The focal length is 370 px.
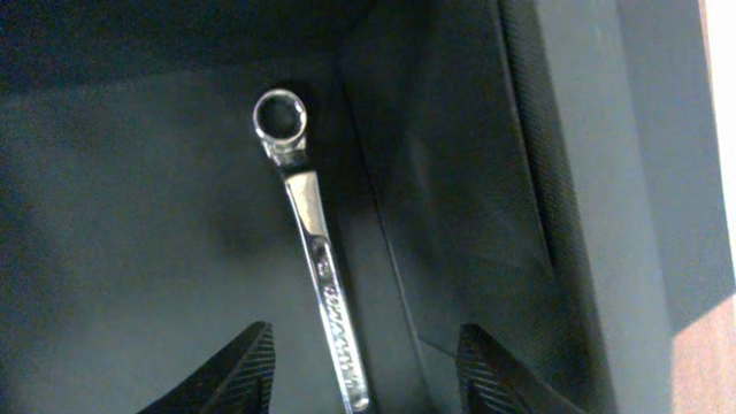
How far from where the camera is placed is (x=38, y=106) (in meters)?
0.107

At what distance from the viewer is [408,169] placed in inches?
4.77

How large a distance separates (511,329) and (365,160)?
7.9cm

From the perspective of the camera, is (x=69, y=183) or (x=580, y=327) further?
(x=69, y=183)

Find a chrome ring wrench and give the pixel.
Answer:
[313,248]

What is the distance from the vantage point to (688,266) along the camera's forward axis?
23.8 centimetres

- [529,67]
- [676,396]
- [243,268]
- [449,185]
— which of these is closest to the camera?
[529,67]

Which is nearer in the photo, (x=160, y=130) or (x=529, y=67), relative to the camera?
(x=529, y=67)

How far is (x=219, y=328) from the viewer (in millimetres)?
128

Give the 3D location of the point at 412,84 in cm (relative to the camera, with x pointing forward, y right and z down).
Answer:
(10.6, 1.4, -3.4)

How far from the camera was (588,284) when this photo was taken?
80mm

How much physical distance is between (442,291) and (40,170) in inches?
5.08

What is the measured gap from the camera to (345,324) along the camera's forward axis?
0.139 m

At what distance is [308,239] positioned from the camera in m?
0.133

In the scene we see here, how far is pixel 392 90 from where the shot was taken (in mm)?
115

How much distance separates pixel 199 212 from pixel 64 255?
0.129 ft

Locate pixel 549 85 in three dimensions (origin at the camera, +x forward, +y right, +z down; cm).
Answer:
(7.5, 3.7, -2.4)

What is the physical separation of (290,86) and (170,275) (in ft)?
0.251
